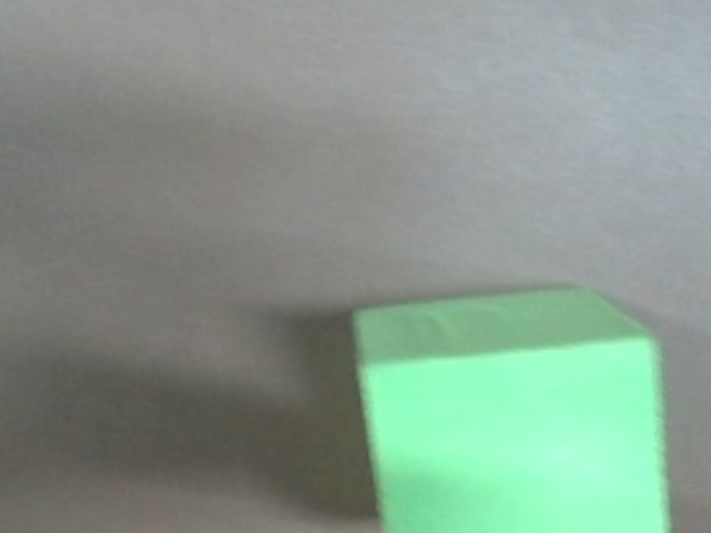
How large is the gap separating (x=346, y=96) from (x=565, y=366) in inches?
3.58

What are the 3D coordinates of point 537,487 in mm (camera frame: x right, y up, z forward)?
(37, -45, 202)

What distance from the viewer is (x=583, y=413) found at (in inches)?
7.85

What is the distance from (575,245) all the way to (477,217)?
0.086ft

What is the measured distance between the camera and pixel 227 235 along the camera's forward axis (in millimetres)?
253

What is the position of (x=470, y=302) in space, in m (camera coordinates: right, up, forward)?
(0.029, -0.009, 0.251)

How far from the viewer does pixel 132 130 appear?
9.81 inches

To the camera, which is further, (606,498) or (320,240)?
(320,240)

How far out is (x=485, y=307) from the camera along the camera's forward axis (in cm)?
24.2

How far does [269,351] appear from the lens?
258mm

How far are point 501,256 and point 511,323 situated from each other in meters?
0.03

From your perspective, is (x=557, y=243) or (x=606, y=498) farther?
(x=557, y=243)

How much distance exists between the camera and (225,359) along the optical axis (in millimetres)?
258

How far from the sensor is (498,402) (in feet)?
0.65

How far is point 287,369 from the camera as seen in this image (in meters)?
0.26

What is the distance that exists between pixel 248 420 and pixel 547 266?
8.7cm

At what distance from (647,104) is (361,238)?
3.13 inches

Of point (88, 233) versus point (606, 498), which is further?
point (88, 233)

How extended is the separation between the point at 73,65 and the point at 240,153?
4.6 cm

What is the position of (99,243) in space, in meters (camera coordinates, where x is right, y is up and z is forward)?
(-0.064, 0.006, 0.254)

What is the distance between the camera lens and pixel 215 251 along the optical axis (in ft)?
0.83
